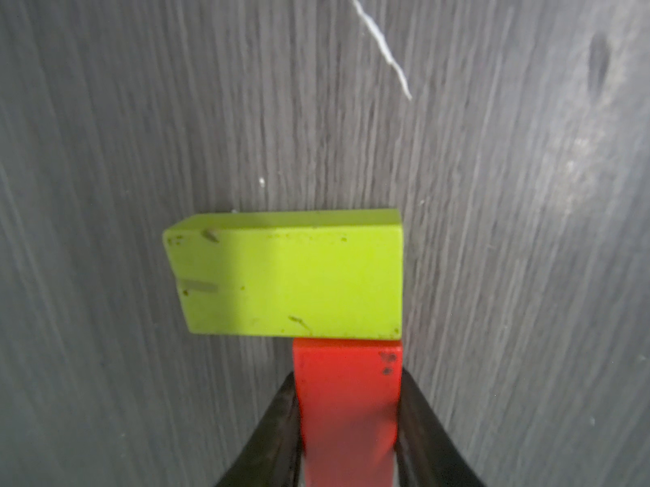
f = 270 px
- the lime green block @ (284,274) depth from viewpoint (m): 0.07
- the surface at (573,199) camera range (m): 0.06
- nearer to lens (the surface at (472,420) / the surface at (630,182)): surface at (630,182)
- the red block @ (348,401) depth estimate (m): 0.08
- estimated depth of the surface at (230,156) (m): 0.07
- depth to the surface at (79,223) (m): 0.09
- depth at the surface at (503,156) (m): 0.06
- the surface at (258,98) camera depth (m): 0.07
